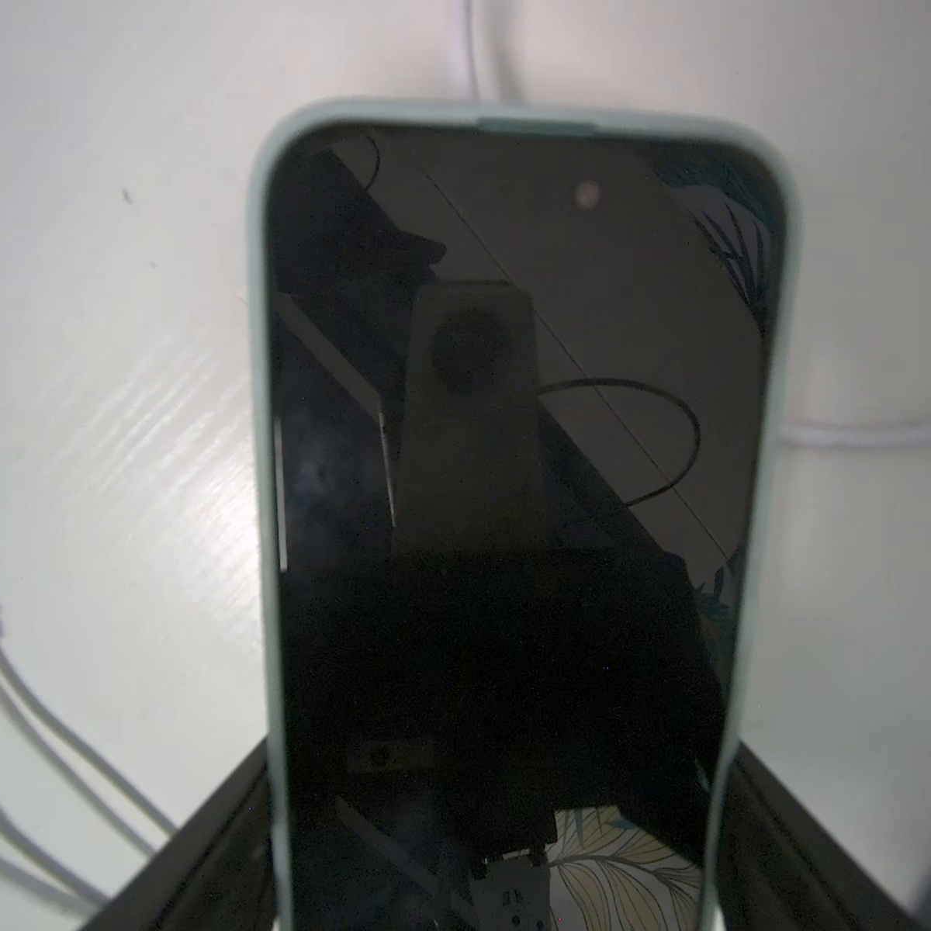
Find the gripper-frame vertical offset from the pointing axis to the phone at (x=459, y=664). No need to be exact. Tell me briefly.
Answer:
Shift 25 mm up to line up.
